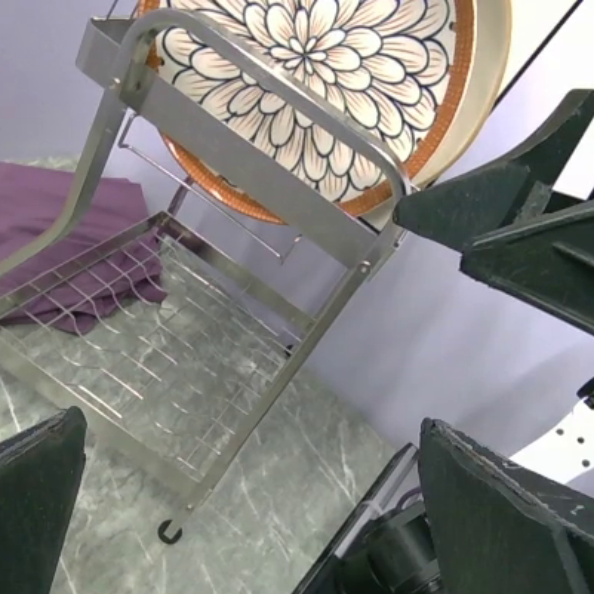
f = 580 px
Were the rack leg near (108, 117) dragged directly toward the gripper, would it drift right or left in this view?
right

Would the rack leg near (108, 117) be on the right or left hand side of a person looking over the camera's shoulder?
left

